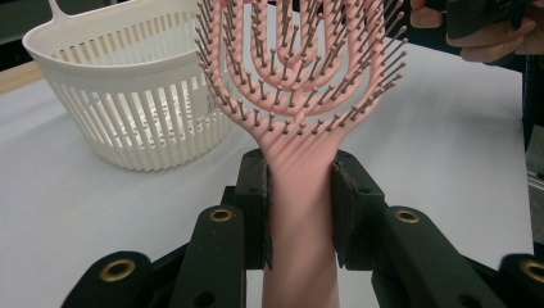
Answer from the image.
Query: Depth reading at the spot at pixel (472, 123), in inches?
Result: 13 in
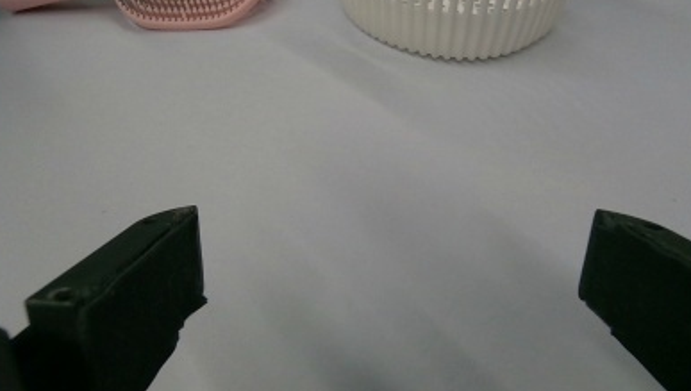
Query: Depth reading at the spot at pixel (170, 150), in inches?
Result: 8 in
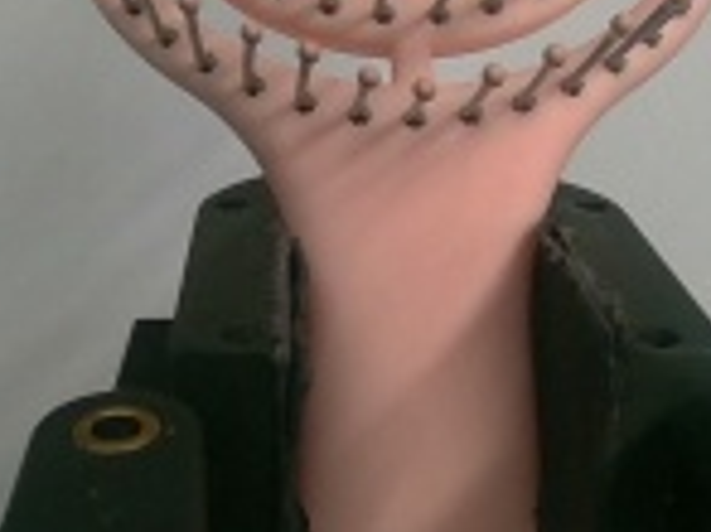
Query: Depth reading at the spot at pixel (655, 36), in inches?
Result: 3 in
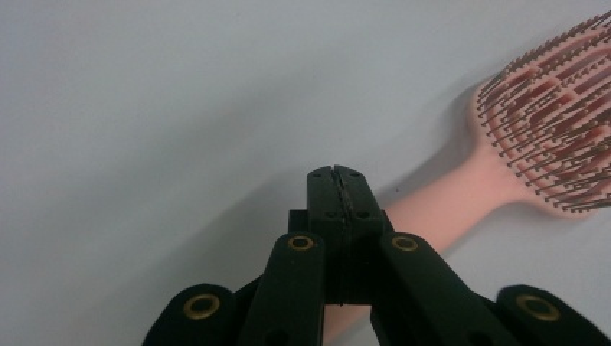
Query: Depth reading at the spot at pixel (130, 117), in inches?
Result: 6 in
